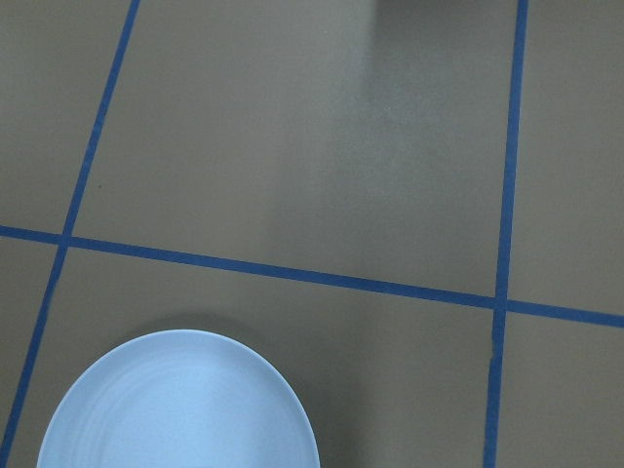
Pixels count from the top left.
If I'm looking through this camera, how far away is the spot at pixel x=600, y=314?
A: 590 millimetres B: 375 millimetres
B

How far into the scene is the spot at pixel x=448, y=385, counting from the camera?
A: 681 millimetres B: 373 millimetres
B

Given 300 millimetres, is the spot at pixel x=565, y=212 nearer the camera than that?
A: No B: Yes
A

